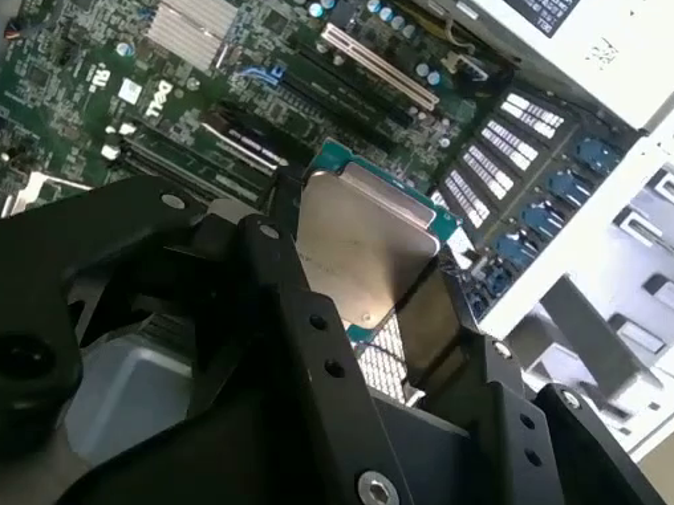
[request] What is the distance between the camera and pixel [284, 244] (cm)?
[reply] 10.8 cm
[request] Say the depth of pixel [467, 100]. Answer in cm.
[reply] 35.8 cm
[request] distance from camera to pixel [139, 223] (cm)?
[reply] 9.5 cm
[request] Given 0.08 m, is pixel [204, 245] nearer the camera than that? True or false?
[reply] false
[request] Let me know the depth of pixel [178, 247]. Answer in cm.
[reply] 10.3 cm
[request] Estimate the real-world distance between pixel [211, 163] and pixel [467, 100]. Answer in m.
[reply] 0.182 m
